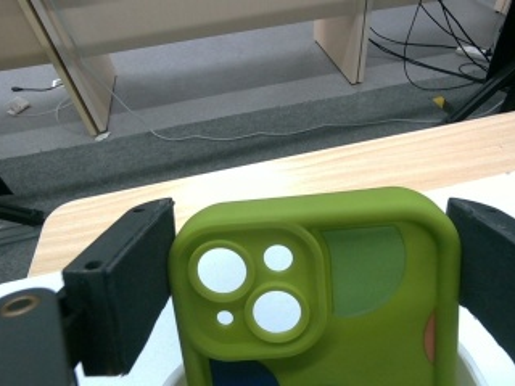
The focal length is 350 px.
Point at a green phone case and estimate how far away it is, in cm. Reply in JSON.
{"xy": [314, 277], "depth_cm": 7.8}
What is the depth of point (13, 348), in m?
0.050
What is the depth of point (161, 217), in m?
0.084
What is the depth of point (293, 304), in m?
0.079
